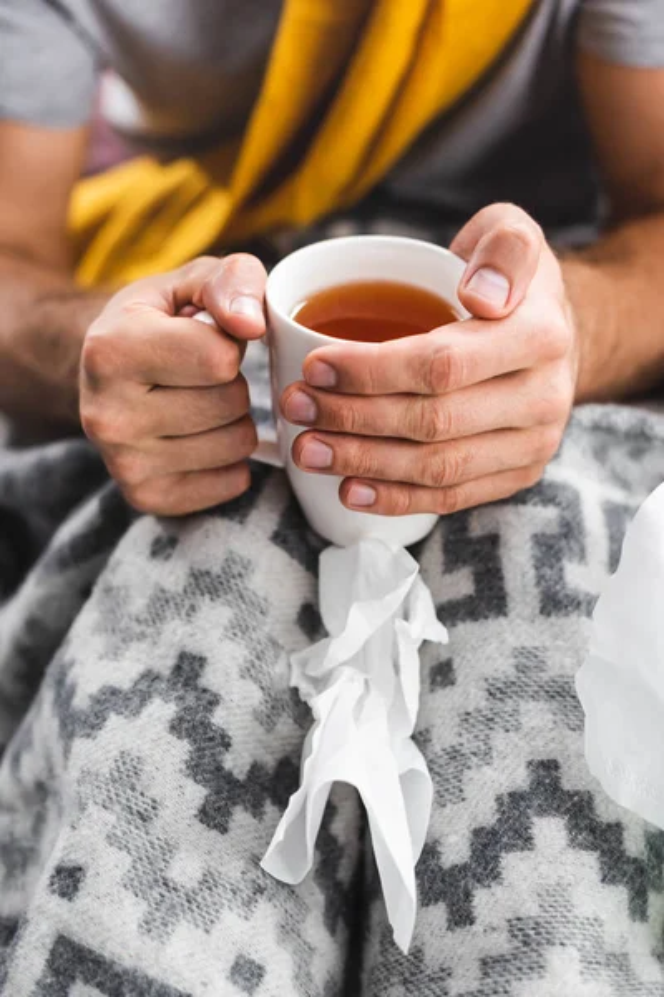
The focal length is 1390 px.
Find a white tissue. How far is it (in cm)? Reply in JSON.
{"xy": [364, 720], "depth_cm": 53.0}
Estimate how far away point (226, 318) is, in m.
0.508
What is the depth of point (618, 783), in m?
0.499
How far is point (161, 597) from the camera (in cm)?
56.3
